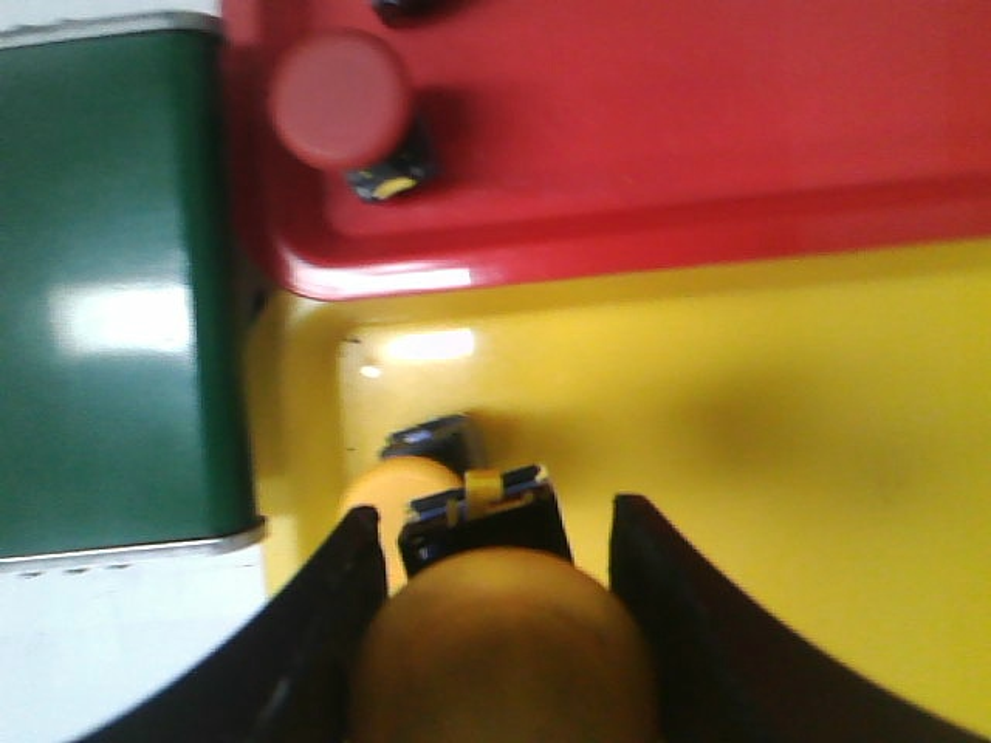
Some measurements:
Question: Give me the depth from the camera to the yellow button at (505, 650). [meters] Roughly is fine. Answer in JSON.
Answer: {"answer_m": 0.09}

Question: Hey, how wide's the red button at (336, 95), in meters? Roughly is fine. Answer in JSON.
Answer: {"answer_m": 0.04}

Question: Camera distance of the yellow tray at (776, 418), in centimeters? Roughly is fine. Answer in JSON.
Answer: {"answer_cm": 28}

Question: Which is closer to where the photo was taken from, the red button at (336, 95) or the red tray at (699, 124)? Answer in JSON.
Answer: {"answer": "red button"}

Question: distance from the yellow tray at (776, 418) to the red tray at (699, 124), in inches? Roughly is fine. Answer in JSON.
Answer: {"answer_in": 4}

